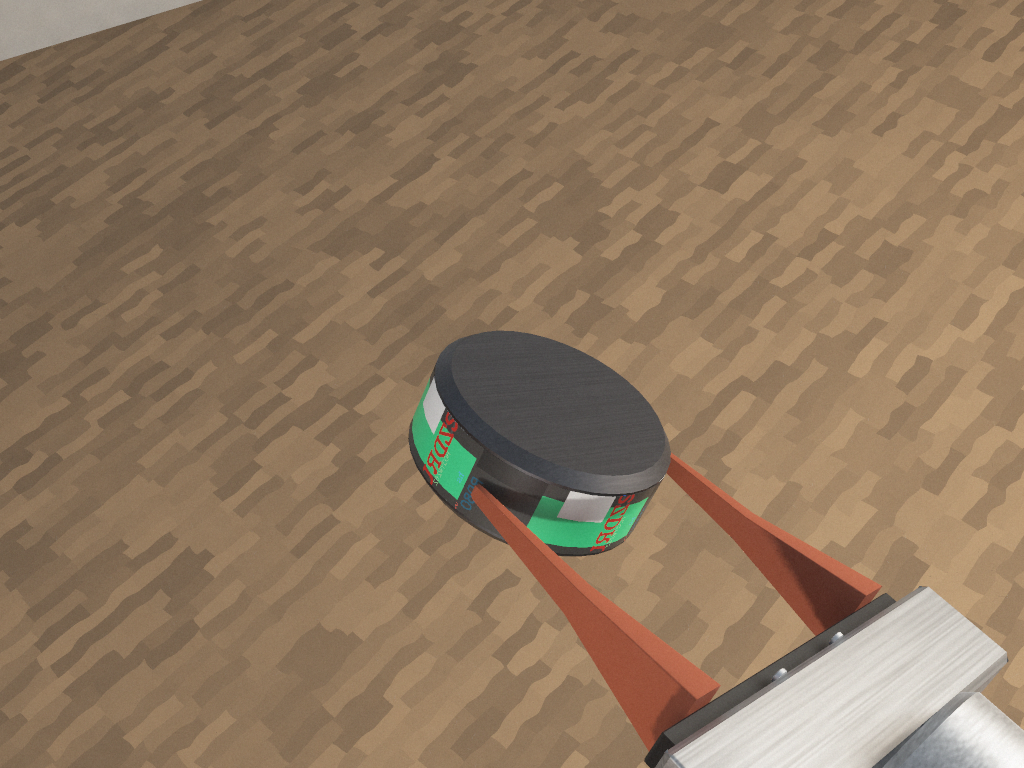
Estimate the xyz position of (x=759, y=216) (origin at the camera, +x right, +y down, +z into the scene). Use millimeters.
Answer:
(473, -320, 2259)

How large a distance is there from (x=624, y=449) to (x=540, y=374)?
0.134 feet

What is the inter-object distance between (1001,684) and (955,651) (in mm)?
1378

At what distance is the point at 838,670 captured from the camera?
33.8cm

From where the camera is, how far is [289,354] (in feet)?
7.082

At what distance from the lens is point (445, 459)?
372 millimetres

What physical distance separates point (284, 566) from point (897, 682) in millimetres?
1596

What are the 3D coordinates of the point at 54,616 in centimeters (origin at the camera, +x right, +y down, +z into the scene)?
(-71.4, 36.3, 184.4)

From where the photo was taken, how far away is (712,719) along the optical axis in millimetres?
311

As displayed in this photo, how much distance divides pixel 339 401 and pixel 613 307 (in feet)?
1.708

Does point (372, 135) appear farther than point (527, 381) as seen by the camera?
Yes

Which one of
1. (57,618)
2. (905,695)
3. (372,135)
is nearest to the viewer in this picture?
(905,695)

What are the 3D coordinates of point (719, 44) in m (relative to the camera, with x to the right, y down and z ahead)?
(0.464, -0.758, 2.640)

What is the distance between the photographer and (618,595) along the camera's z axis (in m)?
1.757

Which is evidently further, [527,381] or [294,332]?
[294,332]

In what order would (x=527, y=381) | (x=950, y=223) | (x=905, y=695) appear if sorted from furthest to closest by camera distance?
(x=950, y=223)
(x=527, y=381)
(x=905, y=695)

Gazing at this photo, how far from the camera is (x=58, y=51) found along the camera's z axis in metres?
2.931

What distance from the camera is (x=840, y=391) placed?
1961 millimetres

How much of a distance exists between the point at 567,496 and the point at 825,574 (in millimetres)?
92

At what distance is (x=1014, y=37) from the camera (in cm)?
253.6

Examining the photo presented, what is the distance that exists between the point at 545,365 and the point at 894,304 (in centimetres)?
179.7

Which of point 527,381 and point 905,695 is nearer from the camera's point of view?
point 905,695

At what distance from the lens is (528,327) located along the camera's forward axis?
213.6 centimetres
